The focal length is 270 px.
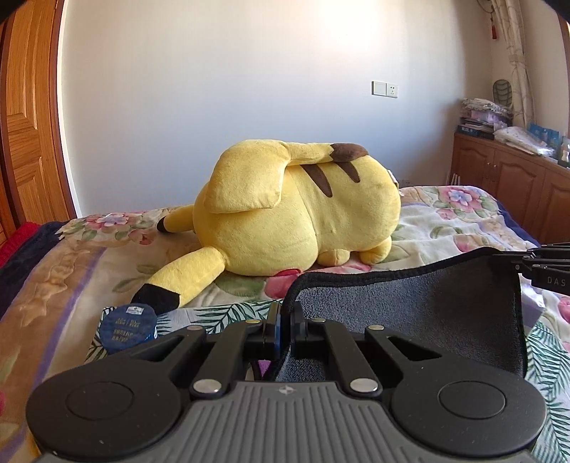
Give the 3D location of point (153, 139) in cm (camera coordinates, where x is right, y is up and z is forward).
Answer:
(-71.5, 57.2, 119.6)

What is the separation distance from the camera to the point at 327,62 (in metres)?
1.14

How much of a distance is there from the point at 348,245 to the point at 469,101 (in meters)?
1.56

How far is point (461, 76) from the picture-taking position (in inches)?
46.75

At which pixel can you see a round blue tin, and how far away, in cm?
(128, 328), 22.0 cm

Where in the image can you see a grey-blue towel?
(410, 313)

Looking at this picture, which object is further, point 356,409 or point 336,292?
point 336,292

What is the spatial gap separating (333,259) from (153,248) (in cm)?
36.7

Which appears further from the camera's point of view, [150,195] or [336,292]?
[150,195]

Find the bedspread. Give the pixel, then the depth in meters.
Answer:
(463,217), 0.654 meters

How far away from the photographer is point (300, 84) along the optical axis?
118.5 cm

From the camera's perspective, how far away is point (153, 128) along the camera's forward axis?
1.17m

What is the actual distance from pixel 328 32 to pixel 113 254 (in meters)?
1.41

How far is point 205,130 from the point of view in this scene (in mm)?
1233

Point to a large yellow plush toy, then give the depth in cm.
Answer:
(299,210), 42.0 cm

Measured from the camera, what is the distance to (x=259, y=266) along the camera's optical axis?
1.345 feet

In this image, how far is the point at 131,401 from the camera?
0.155 ft

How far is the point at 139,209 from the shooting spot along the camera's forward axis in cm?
137.3

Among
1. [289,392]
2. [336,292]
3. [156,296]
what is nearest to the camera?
[289,392]

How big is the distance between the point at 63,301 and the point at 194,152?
3.735 feet

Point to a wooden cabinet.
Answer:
(513, 178)

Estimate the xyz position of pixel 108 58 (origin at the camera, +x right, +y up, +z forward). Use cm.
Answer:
(-96.3, 100.8, 89.6)
